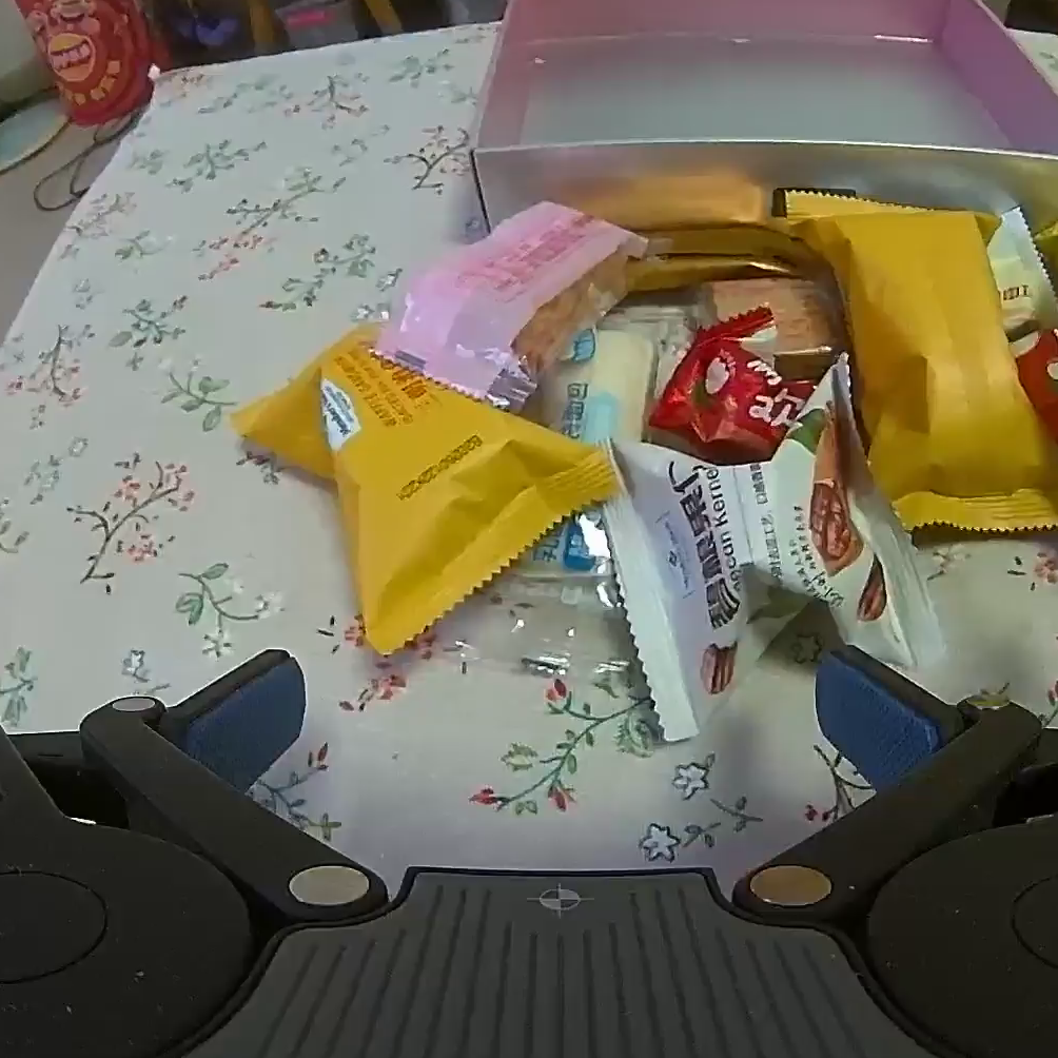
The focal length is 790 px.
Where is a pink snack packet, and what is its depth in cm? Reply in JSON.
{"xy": [487, 316], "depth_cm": 20.0}
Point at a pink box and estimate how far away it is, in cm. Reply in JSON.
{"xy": [844, 78], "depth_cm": 35.8}
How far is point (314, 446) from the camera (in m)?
0.233
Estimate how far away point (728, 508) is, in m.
0.167
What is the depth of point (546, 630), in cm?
20.8
